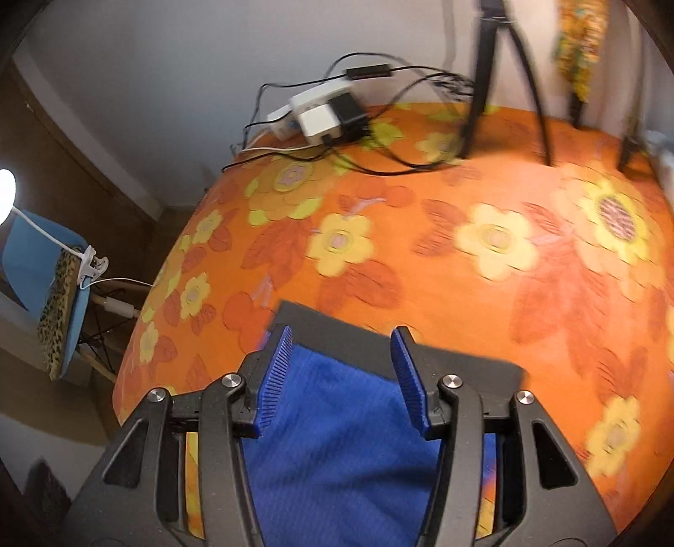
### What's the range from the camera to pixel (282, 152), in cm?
about 38.2cm

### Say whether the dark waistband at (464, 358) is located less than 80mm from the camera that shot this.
no

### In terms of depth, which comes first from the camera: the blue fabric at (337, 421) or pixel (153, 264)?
the blue fabric at (337, 421)

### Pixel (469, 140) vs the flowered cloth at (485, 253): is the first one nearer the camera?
no

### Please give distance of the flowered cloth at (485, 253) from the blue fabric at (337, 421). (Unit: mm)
about 171mm

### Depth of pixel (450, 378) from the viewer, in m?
about 0.076m

